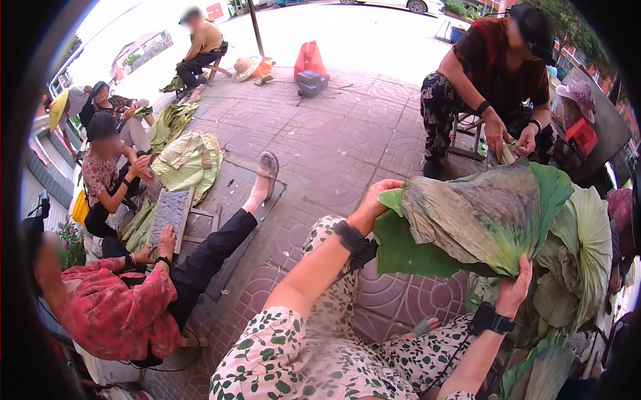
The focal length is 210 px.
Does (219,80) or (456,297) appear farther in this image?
(219,80)

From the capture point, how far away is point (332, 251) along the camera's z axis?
348 mm

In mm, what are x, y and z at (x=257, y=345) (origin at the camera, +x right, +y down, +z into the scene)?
(-86, 151, 178)

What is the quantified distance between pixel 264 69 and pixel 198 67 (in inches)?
31.33

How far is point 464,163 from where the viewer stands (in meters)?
1.028

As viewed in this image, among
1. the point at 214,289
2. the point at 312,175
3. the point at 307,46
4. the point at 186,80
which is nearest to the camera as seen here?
the point at 214,289

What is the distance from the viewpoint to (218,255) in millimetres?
629

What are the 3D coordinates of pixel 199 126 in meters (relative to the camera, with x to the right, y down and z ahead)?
(-1.189, -0.724, 1.404)

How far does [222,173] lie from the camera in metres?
1.050

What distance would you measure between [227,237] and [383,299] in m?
0.618

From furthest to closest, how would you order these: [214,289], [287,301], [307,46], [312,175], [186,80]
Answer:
[186,80], [307,46], [312,175], [214,289], [287,301]

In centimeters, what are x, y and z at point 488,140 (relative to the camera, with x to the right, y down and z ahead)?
(55.5, -25.1, 56.4)

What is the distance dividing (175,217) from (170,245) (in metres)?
0.136

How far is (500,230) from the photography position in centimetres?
30.4

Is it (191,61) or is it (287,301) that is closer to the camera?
(287,301)

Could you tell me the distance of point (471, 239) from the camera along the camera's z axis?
309mm

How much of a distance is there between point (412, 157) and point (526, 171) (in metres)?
0.687

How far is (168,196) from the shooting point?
70.0cm

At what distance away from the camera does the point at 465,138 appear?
1135 mm

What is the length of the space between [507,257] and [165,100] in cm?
371.3

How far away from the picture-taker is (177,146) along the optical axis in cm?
91.7

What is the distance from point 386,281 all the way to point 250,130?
1.180m

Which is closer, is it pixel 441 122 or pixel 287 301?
pixel 287 301
